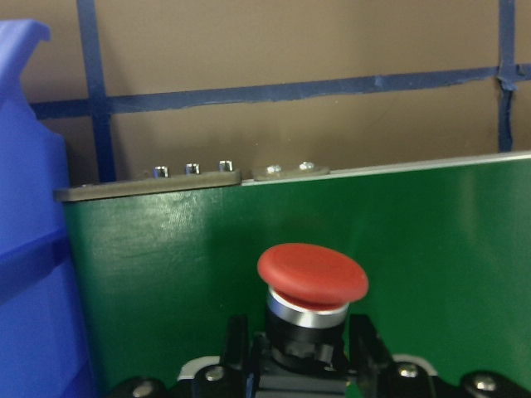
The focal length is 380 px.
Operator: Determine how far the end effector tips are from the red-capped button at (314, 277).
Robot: 3.7 cm
